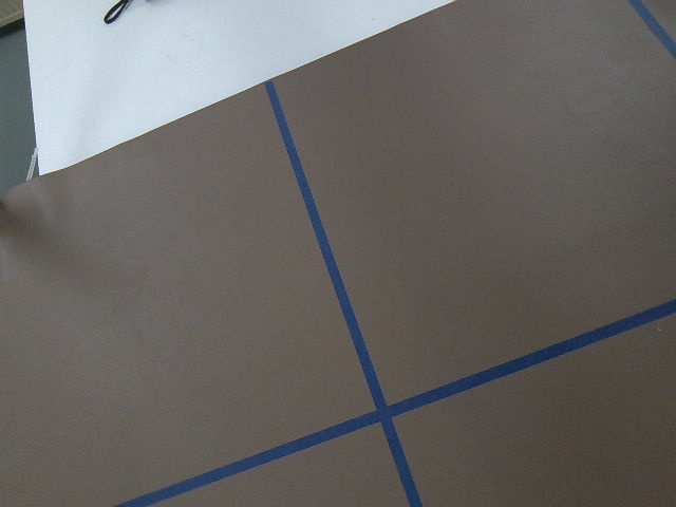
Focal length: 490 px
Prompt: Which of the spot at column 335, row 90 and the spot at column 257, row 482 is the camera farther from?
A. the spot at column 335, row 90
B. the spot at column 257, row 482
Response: A

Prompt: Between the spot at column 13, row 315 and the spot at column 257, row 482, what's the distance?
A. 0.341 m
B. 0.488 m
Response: A

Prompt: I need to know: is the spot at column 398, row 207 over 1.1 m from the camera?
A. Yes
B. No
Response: B

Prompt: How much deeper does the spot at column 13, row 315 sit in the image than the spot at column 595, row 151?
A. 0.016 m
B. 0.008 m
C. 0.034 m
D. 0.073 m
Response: D

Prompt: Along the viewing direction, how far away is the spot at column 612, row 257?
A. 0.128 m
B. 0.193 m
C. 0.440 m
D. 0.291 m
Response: C

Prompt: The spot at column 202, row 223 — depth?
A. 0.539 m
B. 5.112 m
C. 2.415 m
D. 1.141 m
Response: A

